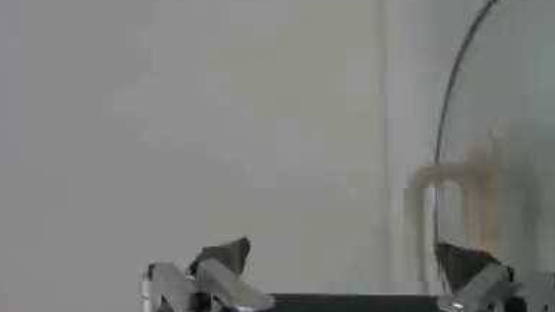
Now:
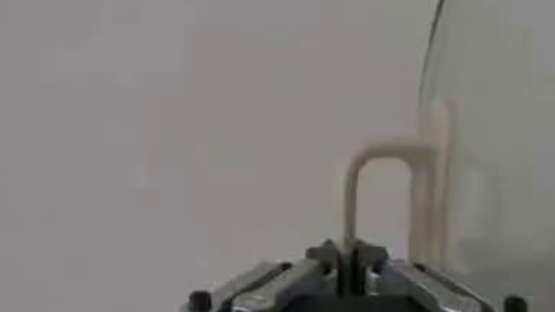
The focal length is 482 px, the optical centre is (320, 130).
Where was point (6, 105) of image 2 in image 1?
out of view
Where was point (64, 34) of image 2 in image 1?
out of view
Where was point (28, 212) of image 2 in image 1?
out of view
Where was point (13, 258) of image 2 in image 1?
out of view
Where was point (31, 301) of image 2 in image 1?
out of view
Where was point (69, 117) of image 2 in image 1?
out of view
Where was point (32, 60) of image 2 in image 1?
out of view
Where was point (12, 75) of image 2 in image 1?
out of view
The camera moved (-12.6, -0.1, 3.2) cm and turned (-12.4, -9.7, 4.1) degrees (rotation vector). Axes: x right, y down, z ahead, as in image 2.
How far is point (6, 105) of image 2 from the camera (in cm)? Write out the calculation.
In image 1: out of view, so can't triangulate
Estimated depth ≈ 56.0 cm
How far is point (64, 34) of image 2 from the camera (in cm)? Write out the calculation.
In image 1: out of view, so can't triangulate
Estimated depth ≈ 55.6 cm
